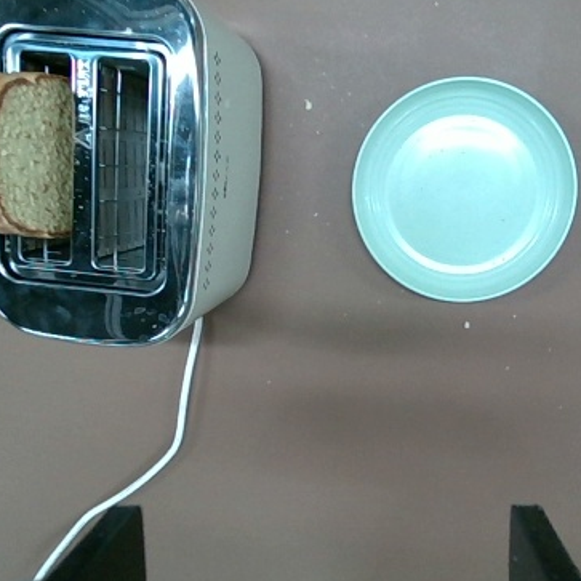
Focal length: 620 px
Trimming one side off the image so that the bread slice at [20, 116] is cut out, which side goes, the left or right?

left

Taking error as where the robot ended minus where it should be, in image x increasing rightward: if it should be at the bread slice at [20, 116] but ended at the toaster at [165, 80], is the error negative or positive?

positive

If the toaster at [165, 80] were removed, would the number of items to the left of the gripper, from the camera's view, go down?

yes

